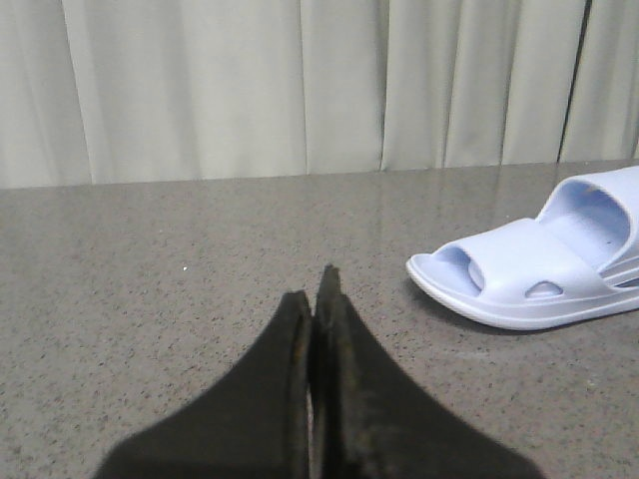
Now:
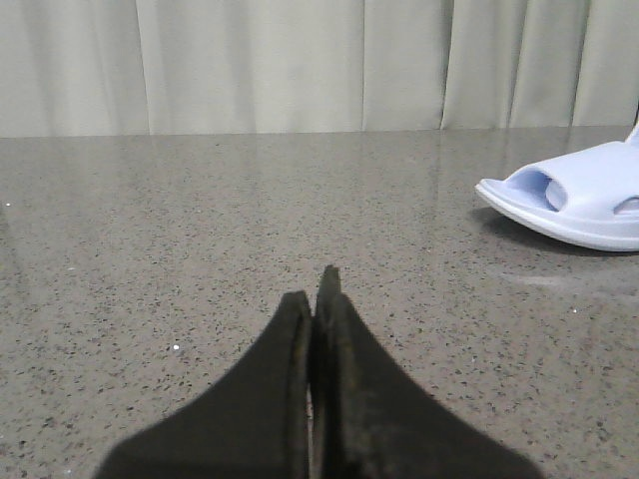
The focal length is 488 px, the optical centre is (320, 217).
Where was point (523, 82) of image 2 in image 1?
[456, 126]
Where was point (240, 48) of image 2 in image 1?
[182, 96]
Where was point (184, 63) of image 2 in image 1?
[125, 111]
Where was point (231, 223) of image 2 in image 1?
[176, 304]
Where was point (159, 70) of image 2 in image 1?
[99, 118]
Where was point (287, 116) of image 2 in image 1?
[232, 160]
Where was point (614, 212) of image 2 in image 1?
[525, 295]
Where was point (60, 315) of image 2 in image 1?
[7, 437]
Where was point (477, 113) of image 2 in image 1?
[414, 155]
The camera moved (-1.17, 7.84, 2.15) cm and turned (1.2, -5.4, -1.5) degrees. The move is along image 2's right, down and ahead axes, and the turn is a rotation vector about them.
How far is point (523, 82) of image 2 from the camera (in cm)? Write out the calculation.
Same point in image 1: (456, 126)
Lens distortion: small
With the camera's turn undone = (456, 126) rotated by (-1.2, 5.4, 1.5) degrees = (509, 138)
Disparity in y = 138 − 82 = 56 px
Pixels from centre = 138 − 217 = -79 px
Depth = (focal length × move down − pixels from centre × move ahead) ÷ disparity = (488 × 7.84 − (-79) × 2.15) ÷ 56 = (3825.92 − (-169.85)) ÷ 56 = 3995.77 ÷ 56 = 71.4 cm
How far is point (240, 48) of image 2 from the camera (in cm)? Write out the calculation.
Same point in image 1: (182, 96)
Lens distortion: small
With the camera's turn undone = (182, 96) rotated by (-1.2, 5.4, 1.5) degrees = (234, 106)
Disparity in y = 106 − 48 = 58 px
Pixels from centre = 106 − 217 = -111 px
Depth = (focal length × move down − pixels from centre × move ahead) ÷ disparity = (488 × 7.84 − (-111) × 2.15) ÷ 58 = (3825.92 − (-238.65)) ÷ 58 = 4064.57 ÷ 58 = 70.1 cm
